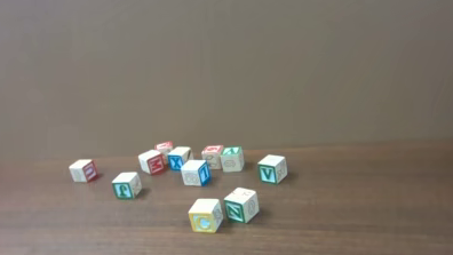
(1) width check, the yellow-edged cube near (206, 215) vs 3 inches: is it wider
True or false?
Solution: false
(2) Estimate, in the real 3D scene, the distance from the table near (427, 230) to the yellow-edged cube near (206, 215). Round it. Answer in a sentence.
Solution: A string stretched from the table near (427, 230) to the yellow-edged cube near (206, 215) would measure 9 inches.
(3) Tell me the distance from the viewpoint to the table near (427, 230). Round it. Answer in a sentence.
Solution: The distance between the lens and the table near (427, 230) is 15 inches.
